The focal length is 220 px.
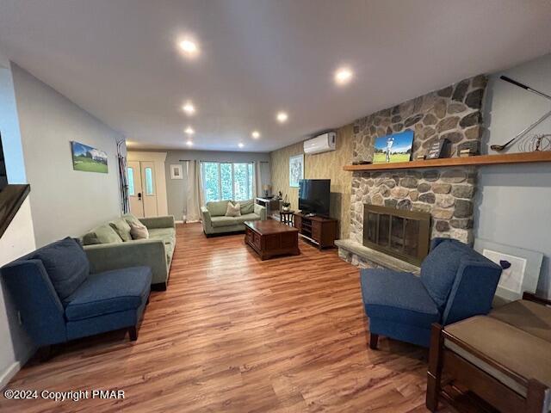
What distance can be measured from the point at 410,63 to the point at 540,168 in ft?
4.55

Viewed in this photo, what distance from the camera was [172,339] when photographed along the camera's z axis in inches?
77.4

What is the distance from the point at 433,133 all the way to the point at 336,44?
5.75ft

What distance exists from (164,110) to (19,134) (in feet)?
5.23

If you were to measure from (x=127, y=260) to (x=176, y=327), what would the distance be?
0.98 m

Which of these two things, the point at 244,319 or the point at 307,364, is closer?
the point at 307,364

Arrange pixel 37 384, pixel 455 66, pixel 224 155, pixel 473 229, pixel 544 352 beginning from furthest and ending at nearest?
1. pixel 224 155
2. pixel 473 229
3. pixel 455 66
4. pixel 37 384
5. pixel 544 352

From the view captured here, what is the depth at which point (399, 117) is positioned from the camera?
301cm

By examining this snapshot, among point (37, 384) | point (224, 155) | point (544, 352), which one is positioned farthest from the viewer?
point (224, 155)

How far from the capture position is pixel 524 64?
6.28ft

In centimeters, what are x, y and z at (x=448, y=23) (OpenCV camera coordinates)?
(108, -114, 140)

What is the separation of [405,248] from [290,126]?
2.76m

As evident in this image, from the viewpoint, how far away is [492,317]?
1.54 meters

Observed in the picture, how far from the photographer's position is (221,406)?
1.38 metres

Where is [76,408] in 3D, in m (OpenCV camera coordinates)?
(-1.23, 1.24, 1.38)

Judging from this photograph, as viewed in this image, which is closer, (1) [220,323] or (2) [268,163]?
(1) [220,323]

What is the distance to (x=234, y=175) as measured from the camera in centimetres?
769

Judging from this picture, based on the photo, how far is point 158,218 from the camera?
4.52m

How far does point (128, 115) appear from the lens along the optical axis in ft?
11.1

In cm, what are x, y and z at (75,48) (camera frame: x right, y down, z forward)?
(-147, -116, 165)

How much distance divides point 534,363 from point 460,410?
55 cm

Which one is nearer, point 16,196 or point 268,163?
point 16,196

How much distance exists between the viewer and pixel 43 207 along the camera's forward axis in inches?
81.4
